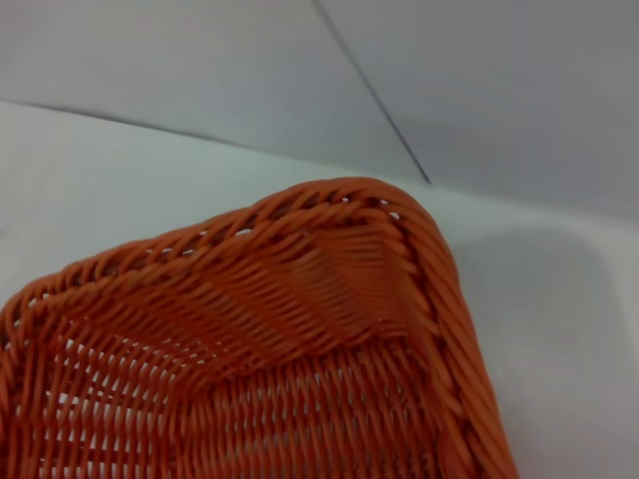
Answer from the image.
1. Which one's further back, pixel (142, 67) or pixel (533, 362)? Reply in plain English.
Looks like pixel (142, 67).
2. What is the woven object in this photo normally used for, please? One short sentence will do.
It is normally used for holding or carrying things.
3. What margin of depth does the orange basket near (249, 349) have over pixel (512, 36)? Reply in plain English.
0.108 metres behind.
4. Which sits further from the lens, pixel (195, 157) or pixel (241, 85)? Reply in plain English.
Pixel (195, 157) is the farther one.
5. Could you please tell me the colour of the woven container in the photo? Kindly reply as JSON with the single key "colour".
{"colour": "orange-red"}
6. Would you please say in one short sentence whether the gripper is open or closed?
The gripper can't be seen in this photo, so I can't tell whether it is open or closed.
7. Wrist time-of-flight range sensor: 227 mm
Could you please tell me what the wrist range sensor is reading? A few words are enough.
It reads 227 mm.
